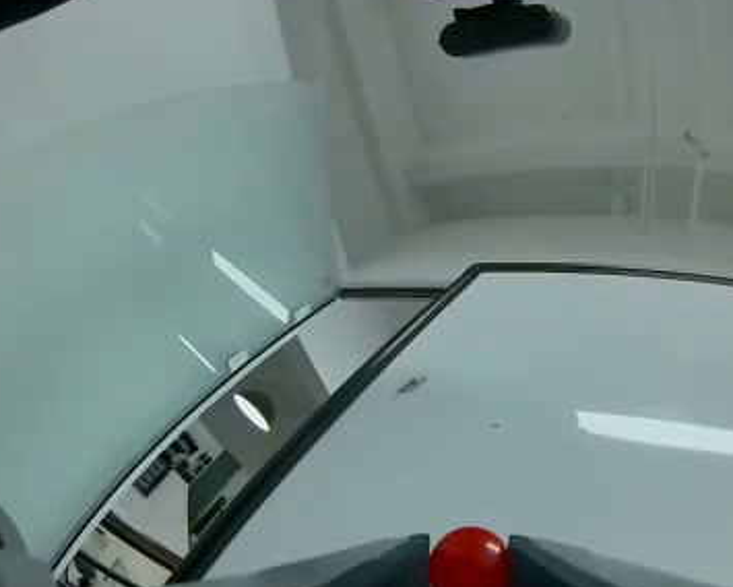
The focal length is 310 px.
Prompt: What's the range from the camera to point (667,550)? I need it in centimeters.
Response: About 4.8 centimetres.

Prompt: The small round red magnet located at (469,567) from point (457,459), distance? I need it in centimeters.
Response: About 5.7 centimetres.

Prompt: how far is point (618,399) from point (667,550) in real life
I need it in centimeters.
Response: About 8.5 centimetres.

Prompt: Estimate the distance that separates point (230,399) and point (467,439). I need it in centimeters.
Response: About 382.3 centimetres.

